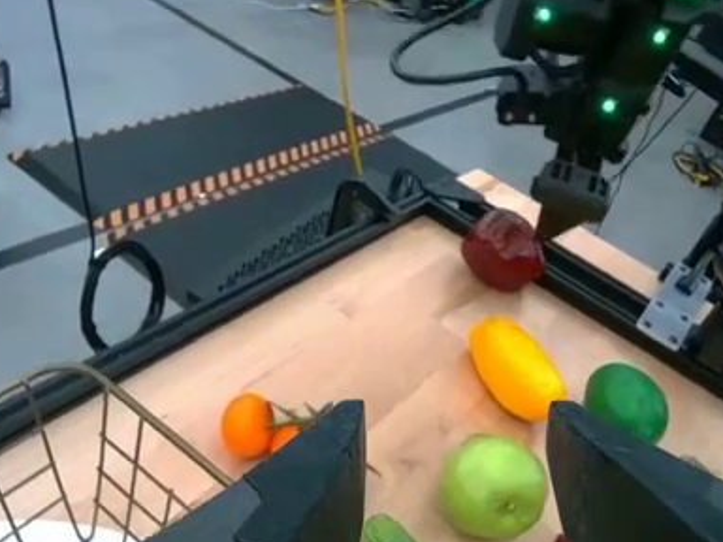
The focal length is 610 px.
which way to nudge the arm for the apple at pixel [496, 477], left or right Answer: Right
fingertips—the basket at pixel [81, 490] distance? Answer: 358 mm
Which one, up or down in the camera frame, makes the tool point straight at the apple at pixel [496, 477]? Answer: Down
